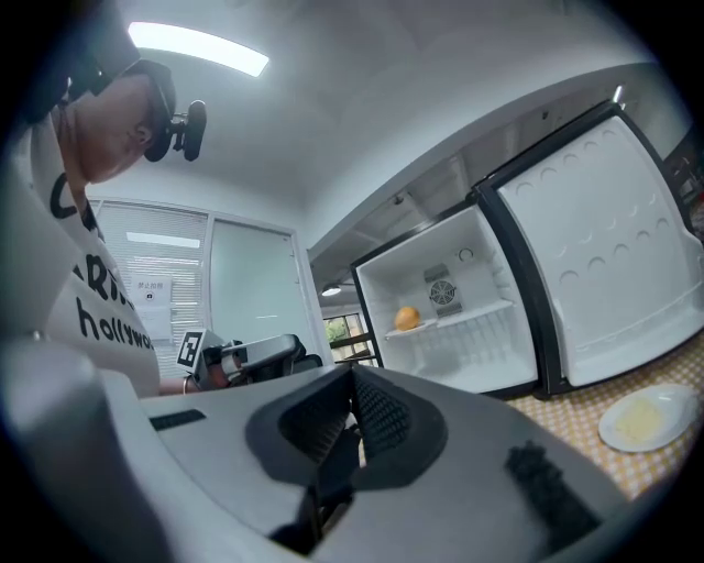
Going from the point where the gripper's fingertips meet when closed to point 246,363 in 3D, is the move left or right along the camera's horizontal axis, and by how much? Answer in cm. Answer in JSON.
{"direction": "left", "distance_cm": 12.1}

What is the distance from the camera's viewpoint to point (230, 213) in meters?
1.382

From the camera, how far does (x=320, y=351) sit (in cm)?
157.0

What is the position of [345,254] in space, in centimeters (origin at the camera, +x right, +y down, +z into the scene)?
(-20.3, -71.5, 402.8)

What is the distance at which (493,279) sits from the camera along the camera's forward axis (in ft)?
1.424

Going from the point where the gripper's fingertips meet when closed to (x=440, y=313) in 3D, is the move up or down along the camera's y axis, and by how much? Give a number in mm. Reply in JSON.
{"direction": "down", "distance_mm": 53}

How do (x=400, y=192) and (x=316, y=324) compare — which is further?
(x=400, y=192)

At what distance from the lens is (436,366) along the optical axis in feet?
1.762

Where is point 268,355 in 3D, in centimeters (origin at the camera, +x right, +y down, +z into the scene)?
(-10.0, 8.4, 17.4)

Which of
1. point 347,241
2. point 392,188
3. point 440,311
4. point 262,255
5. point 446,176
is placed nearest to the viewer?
point 440,311

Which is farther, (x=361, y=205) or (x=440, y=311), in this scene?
(x=361, y=205)

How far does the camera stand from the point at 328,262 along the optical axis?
157.31 inches

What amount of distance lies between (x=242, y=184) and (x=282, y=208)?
1.873ft

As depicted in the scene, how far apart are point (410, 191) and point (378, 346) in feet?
10.684

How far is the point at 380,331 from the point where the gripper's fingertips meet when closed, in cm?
39.7

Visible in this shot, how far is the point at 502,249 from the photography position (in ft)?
0.889

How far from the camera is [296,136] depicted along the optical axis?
1.728 m

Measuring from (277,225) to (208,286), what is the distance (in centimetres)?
102.4

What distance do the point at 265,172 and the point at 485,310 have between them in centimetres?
274.3

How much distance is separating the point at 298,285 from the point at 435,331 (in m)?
1.490

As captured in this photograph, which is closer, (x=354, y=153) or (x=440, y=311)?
(x=440, y=311)

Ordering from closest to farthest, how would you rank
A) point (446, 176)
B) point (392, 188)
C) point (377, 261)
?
point (377, 261), point (392, 188), point (446, 176)

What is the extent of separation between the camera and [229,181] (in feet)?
4.802

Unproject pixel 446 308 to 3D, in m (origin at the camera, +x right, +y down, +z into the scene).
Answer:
(0.318, 0.085, 0.533)

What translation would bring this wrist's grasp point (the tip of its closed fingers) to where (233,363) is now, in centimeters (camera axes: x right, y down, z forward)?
(-13.9, 4.4, 5.9)

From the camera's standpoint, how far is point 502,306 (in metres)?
0.320

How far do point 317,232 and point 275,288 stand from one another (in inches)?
32.92
